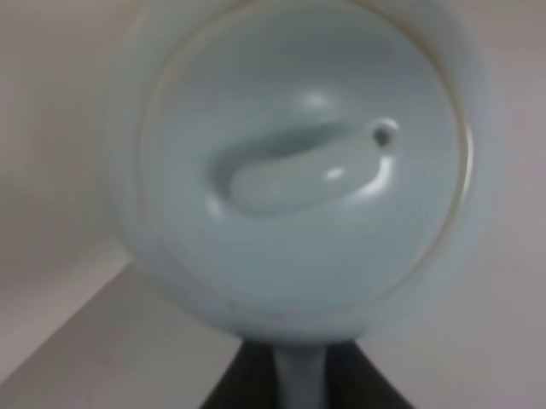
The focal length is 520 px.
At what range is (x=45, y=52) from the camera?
161 mm

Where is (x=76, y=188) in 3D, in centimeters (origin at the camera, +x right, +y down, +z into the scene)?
(-7.8, -0.7, 20.7)

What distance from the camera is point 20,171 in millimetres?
186

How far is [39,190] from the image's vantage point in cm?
19.7

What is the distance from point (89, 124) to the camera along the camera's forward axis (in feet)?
0.624

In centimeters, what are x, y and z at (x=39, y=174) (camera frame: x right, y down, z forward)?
(-8.6, -1.1, 19.2)

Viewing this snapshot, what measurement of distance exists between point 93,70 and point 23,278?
3.92 inches

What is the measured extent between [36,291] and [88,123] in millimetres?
88

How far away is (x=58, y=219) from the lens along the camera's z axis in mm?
210

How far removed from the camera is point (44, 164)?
0.190m

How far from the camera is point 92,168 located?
0.206 metres

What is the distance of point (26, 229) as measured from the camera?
0.204 m

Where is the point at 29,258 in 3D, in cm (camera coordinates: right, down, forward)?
(-10.1, 2.2, 21.6)

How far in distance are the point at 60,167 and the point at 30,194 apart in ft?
0.050

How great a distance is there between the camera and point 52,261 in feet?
0.735
